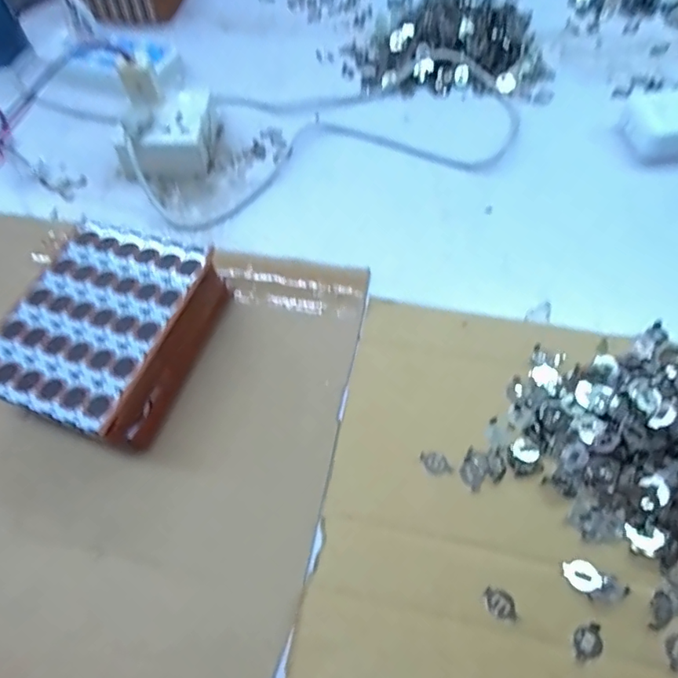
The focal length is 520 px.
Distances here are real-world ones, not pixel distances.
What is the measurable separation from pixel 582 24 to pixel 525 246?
37.8 centimetres

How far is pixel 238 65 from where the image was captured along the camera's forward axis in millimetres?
643

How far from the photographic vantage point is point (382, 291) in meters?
0.449

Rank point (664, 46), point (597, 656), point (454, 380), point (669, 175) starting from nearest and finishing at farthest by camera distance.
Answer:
point (597, 656), point (454, 380), point (669, 175), point (664, 46)

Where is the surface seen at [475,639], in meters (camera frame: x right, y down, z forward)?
(0.080, 0.178, 0.300)

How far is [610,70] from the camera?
1.983 ft

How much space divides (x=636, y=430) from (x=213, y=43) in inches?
25.77

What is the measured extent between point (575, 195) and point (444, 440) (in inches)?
11.39

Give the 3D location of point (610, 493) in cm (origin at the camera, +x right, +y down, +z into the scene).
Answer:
(17.7, 10.1, 33.9)

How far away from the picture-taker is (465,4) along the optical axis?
0.672 metres

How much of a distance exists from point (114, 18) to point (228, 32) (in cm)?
15.9

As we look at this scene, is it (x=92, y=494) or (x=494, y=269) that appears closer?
(x=92, y=494)

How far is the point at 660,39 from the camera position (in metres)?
0.630

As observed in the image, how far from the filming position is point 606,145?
20.96 inches

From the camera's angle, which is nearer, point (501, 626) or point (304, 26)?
point (501, 626)

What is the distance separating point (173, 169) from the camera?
53.1 centimetres

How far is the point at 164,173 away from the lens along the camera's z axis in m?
0.529

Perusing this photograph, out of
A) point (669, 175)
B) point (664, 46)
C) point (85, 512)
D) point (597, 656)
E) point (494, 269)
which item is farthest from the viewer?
point (664, 46)

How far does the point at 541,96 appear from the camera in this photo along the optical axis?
0.585 metres

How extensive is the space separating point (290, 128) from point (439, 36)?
218 mm

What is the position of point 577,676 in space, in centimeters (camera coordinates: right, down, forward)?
(13.5, 19.2, 29.0)

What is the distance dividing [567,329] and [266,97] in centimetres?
42.4

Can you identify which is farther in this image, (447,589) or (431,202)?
(431,202)
